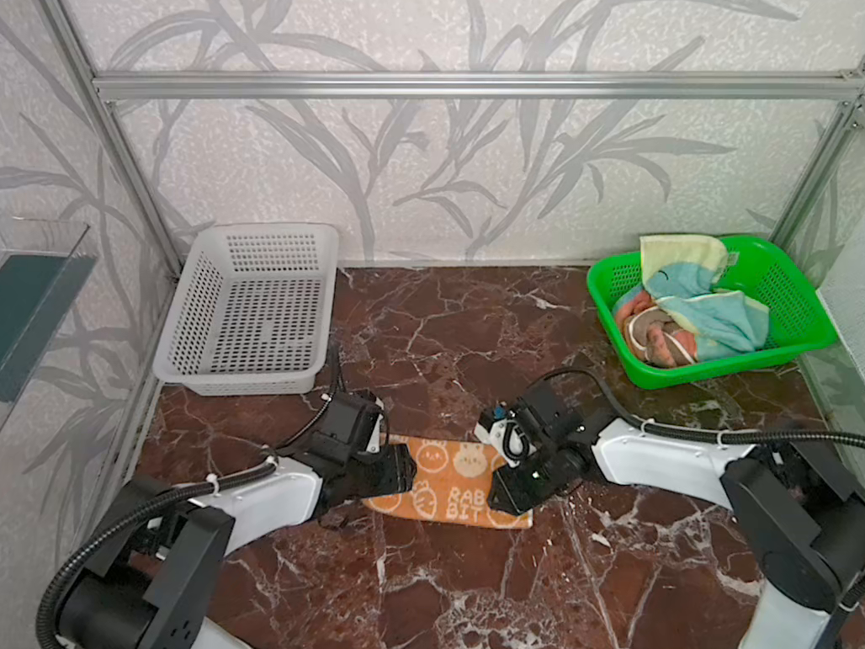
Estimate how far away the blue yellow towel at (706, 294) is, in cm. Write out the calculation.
Real size ≈ 25.6 cm
Opposite edges: (665, 235), (748, 354)
Size in the image = √((748 − 665)² + (354 − 235)²) = 145 px
Focal length ≈ 620 px
Distance from the camera = focal length × real size / size in the image = 620 × 25.6 / 145 = 109.5 cm
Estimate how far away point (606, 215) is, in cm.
120.3
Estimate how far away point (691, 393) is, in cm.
105.7
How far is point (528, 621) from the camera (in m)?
0.822
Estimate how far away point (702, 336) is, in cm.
106.3
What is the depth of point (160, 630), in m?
0.436
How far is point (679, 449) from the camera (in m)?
0.582
